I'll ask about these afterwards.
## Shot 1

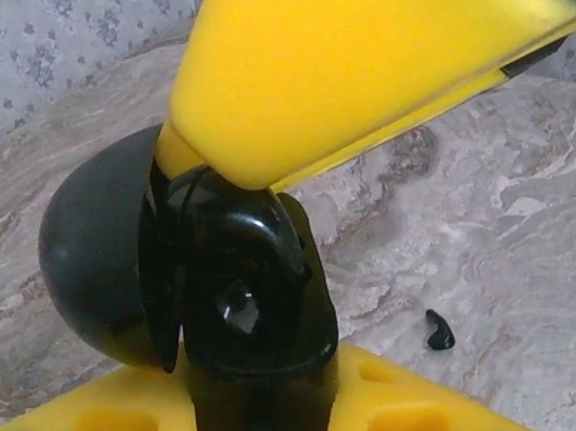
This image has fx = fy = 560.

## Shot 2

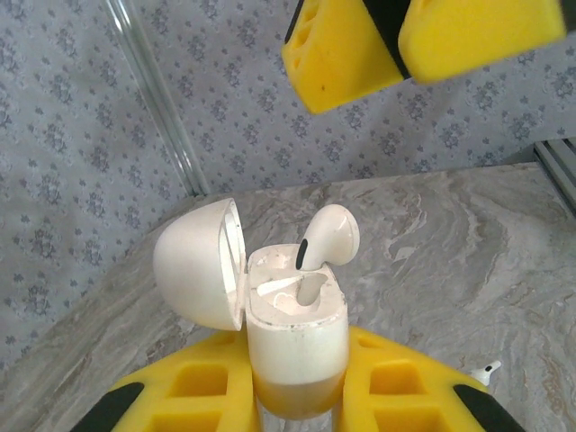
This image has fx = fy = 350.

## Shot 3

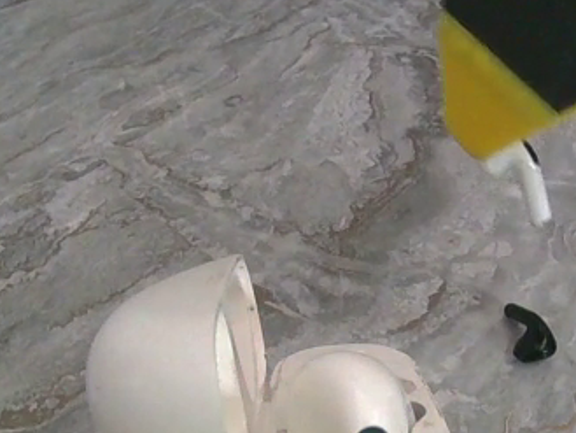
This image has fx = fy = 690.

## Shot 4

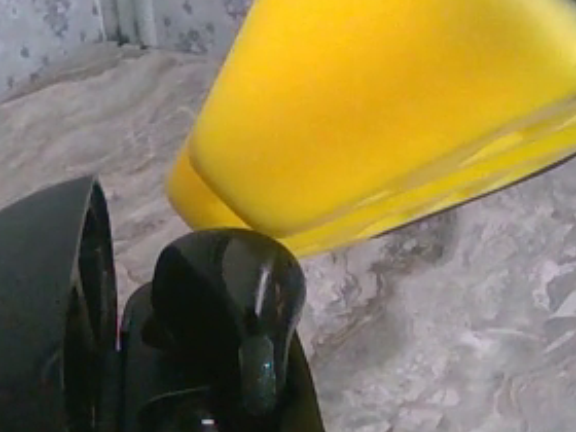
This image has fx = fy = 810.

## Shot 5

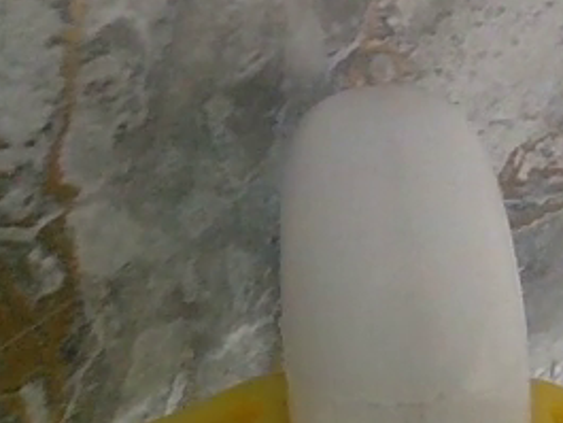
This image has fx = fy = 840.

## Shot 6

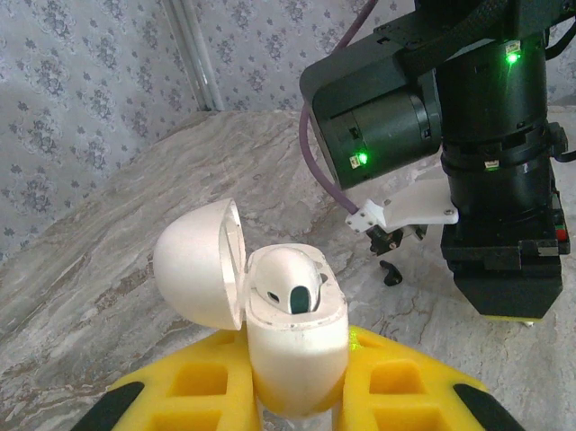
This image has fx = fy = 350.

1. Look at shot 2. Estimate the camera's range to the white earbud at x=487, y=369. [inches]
11.7
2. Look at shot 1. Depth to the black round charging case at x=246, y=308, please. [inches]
3.0
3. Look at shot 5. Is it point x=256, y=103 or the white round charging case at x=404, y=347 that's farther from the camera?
point x=256, y=103
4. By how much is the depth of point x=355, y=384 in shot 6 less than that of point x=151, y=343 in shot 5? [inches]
1.5
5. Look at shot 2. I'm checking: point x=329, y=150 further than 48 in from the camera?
no
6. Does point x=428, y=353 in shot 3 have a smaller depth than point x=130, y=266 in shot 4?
yes
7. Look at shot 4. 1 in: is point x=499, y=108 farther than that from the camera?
yes
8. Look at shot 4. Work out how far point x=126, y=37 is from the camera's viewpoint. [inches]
34.3
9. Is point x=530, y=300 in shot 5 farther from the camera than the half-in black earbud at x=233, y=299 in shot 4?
yes
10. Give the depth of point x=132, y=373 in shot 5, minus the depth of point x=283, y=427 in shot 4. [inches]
1.0
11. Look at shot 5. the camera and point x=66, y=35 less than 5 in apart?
yes
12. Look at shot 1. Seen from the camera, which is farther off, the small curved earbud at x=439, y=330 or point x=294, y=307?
small curved earbud at x=439, y=330
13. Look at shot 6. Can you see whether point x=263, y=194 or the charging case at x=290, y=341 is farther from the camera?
point x=263, y=194
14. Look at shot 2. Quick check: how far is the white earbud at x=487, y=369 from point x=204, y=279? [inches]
12.6
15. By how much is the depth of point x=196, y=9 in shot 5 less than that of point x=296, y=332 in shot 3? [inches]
7.9
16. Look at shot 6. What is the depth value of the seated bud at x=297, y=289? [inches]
2.5
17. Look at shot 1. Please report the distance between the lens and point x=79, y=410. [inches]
2.7
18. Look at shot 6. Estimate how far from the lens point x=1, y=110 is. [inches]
18.1
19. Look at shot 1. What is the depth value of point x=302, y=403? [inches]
2.8
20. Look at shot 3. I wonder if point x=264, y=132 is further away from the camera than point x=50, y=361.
yes
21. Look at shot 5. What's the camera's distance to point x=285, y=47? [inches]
3.7
